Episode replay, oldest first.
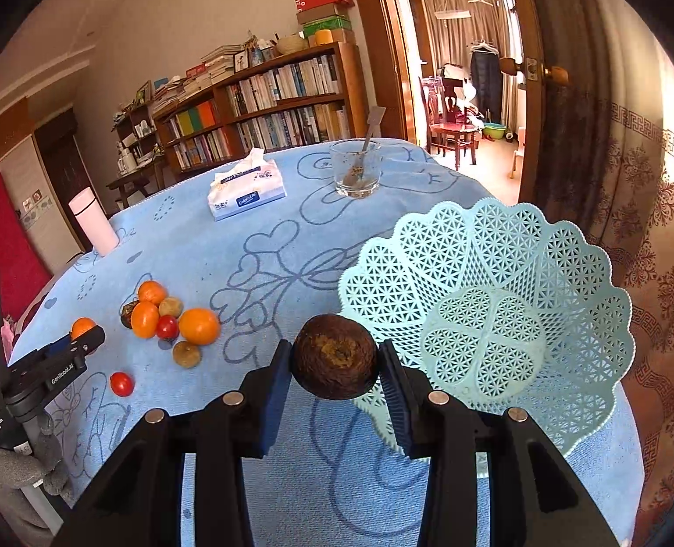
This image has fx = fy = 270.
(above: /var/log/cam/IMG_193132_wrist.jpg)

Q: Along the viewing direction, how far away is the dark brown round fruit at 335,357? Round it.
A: The image puts the dark brown round fruit at 335,357 at a depth of 11 cm.
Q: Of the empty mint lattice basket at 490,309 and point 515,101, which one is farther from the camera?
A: Of point 515,101 and the empty mint lattice basket at 490,309, the one farther from the camera is point 515,101.
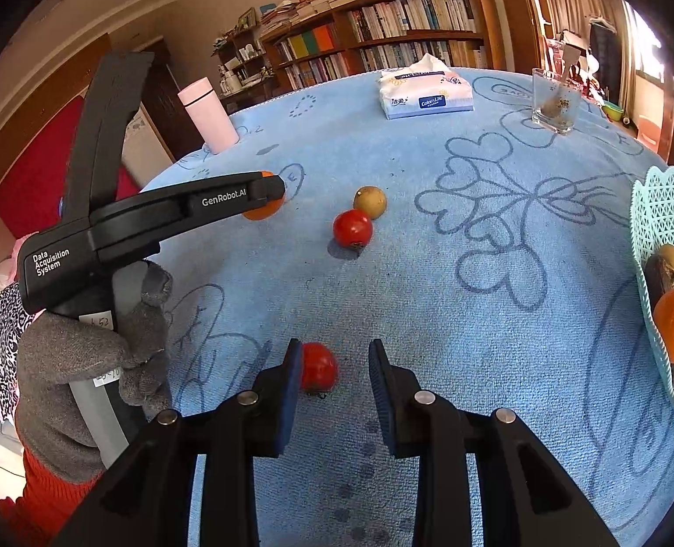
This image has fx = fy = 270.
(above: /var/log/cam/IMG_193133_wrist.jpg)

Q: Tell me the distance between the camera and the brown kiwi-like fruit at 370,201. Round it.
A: Seen from the camera, the brown kiwi-like fruit at 370,201 lies at a depth of 19 cm.
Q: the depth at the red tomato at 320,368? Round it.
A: The estimated depth of the red tomato at 320,368 from the camera is 12 cm.
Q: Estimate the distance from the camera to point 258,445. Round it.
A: In camera coordinates, point 258,445 has a depth of 6 cm.
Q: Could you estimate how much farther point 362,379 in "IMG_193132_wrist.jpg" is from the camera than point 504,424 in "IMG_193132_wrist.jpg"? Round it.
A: Point 362,379 in "IMG_193132_wrist.jpg" is farther from the camera than point 504,424 in "IMG_193132_wrist.jpg" by 5 cm.
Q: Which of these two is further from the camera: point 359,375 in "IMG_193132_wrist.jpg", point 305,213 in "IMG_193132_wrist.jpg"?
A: From the camera's viewpoint, the farther of point 359,375 in "IMG_193132_wrist.jpg" and point 305,213 in "IMG_193132_wrist.jpg" is point 305,213 in "IMG_193132_wrist.jpg".
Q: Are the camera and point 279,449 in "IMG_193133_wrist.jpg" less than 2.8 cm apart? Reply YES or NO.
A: NO
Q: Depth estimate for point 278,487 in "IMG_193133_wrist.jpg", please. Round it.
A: The camera is separated from point 278,487 in "IMG_193133_wrist.jpg" by 10 cm.
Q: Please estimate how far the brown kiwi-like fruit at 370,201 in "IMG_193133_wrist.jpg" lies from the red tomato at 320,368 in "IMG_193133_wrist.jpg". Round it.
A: distance from the brown kiwi-like fruit at 370,201 in "IMG_193133_wrist.jpg" to the red tomato at 320,368 in "IMG_193133_wrist.jpg" is roughly 12 cm
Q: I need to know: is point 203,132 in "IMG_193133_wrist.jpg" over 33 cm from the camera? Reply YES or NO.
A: YES
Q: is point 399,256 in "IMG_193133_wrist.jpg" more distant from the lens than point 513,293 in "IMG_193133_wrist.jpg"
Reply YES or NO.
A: YES
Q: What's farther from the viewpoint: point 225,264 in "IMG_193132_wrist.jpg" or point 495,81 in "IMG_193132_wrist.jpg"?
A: Of the pair point 225,264 in "IMG_193132_wrist.jpg" and point 495,81 in "IMG_193132_wrist.jpg", the one farther out is point 495,81 in "IMG_193132_wrist.jpg".
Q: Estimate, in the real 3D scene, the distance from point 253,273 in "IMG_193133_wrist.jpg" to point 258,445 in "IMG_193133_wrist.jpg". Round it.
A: The straight-line distance between point 253,273 in "IMG_193133_wrist.jpg" and point 258,445 in "IMG_193133_wrist.jpg" is 16 cm.
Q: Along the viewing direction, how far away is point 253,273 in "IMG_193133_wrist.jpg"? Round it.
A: Point 253,273 in "IMG_193133_wrist.jpg" appears at a camera distance of 21 cm.
